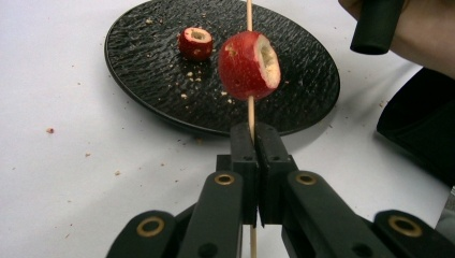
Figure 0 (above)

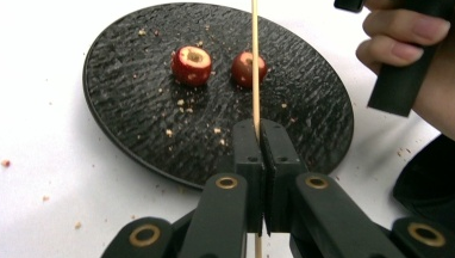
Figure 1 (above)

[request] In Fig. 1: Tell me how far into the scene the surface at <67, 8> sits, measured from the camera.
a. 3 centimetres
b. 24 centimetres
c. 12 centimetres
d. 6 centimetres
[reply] b. 24 centimetres
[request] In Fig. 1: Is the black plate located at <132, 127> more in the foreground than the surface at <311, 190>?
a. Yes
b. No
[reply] b. No
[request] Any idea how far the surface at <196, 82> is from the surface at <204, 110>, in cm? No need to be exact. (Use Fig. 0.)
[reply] 4 centimetres
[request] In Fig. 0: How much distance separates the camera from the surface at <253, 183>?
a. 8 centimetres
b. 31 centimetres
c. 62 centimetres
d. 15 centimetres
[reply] a. 8 centimetres
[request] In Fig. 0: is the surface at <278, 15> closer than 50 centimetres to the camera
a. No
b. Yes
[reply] b. Yes
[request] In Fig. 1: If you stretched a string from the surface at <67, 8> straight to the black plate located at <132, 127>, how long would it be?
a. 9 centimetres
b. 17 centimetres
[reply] b. 17 centimetres
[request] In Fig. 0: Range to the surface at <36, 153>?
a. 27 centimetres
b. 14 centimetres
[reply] b. 14 centimetres
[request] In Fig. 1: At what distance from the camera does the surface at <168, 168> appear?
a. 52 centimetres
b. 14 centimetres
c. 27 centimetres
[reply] b. 14 centimetres
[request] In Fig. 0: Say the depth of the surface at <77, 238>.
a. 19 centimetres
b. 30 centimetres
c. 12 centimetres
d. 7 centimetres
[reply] c. 12 centimetres
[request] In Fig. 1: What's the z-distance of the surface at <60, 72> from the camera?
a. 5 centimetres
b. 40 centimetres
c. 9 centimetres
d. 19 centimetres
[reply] d. 19 centimetres
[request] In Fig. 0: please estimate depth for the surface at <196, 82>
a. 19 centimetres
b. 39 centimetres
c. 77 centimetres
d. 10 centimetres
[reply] a. 19 centimetres
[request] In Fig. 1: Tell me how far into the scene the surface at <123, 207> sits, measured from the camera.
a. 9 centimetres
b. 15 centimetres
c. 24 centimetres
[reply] b. 15 centimetres
